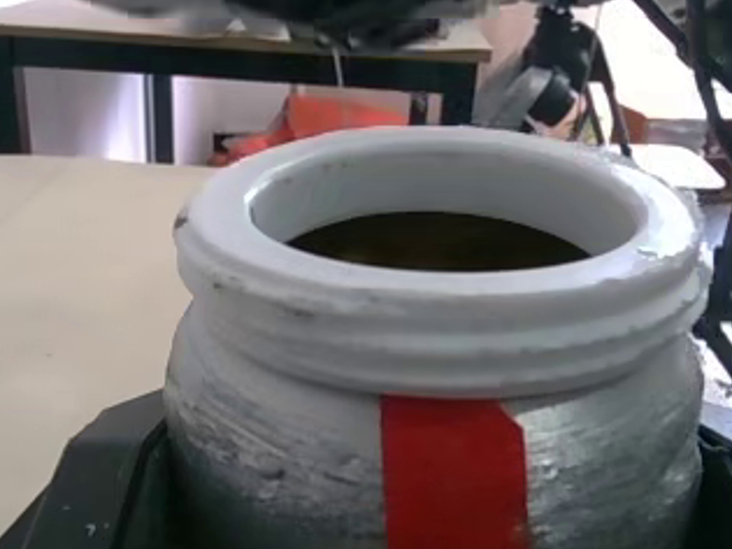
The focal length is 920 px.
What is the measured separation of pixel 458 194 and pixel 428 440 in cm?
3.4

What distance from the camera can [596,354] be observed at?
0.212 feet

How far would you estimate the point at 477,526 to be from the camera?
0.205 feet

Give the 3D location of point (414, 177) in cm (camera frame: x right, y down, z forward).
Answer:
(0.5, -0.9, 8.9)

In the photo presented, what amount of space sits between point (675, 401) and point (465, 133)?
34 mm

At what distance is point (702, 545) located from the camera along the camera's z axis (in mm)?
77

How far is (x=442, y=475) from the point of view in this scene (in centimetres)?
6.2

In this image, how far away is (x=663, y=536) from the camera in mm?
71

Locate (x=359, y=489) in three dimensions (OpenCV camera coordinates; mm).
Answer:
(-1, 15, 63)

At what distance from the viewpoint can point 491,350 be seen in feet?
0.20

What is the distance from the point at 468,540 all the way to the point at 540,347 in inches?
0.57

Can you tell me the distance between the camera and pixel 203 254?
0.07 metres

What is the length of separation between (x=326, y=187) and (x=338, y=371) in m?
0.03

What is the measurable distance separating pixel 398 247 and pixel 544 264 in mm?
14

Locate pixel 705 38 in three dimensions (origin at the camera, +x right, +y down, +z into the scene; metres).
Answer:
(0.123, -0.085, 0.340)

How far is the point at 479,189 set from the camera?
8.9 cm

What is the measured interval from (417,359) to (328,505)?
0.042 feet

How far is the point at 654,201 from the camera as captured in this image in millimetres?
77
